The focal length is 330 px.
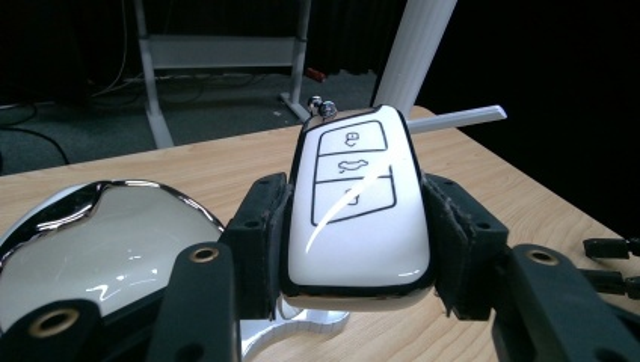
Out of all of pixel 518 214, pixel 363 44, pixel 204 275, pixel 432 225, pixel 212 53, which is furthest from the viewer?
pixel 363 44

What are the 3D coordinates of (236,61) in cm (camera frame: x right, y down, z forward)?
(-40.1, -57.5, 156.1)

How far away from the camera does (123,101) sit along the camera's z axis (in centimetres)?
162.5

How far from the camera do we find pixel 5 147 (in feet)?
4.15

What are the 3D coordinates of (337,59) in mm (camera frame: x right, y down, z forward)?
(114, -815, 2188)

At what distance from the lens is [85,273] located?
0.22 metres

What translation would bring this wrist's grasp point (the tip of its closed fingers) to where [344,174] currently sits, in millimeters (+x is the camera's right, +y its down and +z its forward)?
(-2, -10, -15)

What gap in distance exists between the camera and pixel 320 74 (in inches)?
83.19

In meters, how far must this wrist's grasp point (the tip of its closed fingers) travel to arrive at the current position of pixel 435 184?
0.03

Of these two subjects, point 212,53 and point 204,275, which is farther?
point 212,53

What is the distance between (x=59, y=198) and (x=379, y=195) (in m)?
0.18

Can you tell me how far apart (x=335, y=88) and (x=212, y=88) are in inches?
30.15

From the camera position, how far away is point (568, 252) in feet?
1.33

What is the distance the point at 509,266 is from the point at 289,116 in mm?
1734

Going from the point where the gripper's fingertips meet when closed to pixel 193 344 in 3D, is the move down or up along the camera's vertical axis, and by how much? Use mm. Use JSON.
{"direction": "down", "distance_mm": 17}

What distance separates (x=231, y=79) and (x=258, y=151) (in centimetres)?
169.0

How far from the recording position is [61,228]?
166 mm

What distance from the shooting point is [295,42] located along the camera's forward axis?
1.61 metres

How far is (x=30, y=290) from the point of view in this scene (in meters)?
0.18

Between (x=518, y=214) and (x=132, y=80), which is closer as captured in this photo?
(x=518, y=214)

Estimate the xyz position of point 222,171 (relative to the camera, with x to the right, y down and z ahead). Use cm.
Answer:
(-12.1, -1.3, 40.7)

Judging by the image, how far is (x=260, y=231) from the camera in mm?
72

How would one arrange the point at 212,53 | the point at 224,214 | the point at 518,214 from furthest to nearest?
1. the point at 212,53
2. the point at 518,214
3. the point at 224,214

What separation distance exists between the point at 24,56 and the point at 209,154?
4.289 feet

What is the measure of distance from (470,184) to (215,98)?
157.2 cm

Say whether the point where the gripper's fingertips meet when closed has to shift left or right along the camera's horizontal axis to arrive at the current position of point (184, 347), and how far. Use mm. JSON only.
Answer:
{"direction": "left", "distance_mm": 29}

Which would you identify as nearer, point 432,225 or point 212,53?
point 432,225
